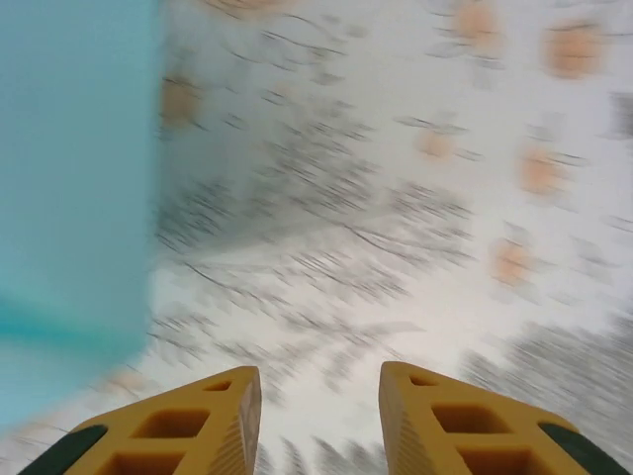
Can you see if the light-blue paper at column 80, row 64 is left of the fingertips? Return a boolean. -> True
Should the gripper go up or down in the onboard camera view so it's aimed squarely at the light-blue paper? -> Needs to go up.
Estimate the camera's range to the light-blue paper. Report lengths in metres. -> I'd say 0.123 meters.
